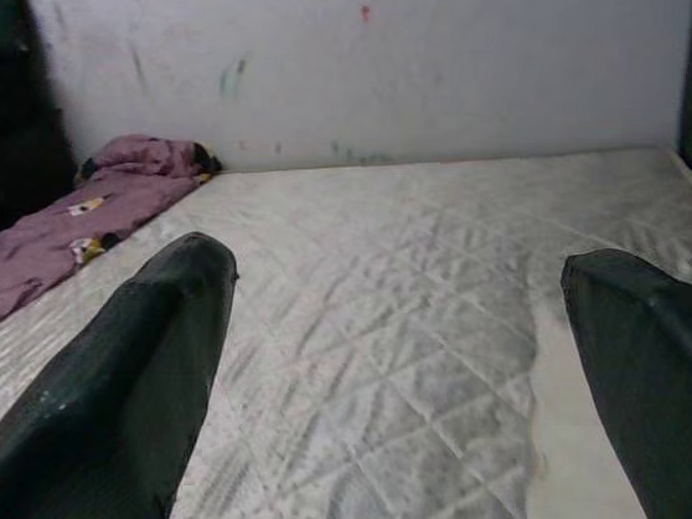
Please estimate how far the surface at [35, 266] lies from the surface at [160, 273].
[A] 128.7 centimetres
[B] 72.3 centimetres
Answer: A
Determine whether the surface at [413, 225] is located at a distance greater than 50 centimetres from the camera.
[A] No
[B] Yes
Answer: B
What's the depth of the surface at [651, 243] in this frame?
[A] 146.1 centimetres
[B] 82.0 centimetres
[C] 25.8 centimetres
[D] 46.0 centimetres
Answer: B
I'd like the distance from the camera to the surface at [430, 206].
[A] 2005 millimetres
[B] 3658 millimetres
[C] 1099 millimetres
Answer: C
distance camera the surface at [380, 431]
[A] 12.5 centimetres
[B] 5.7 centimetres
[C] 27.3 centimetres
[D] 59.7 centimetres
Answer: D
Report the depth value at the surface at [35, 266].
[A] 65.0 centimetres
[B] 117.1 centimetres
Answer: B
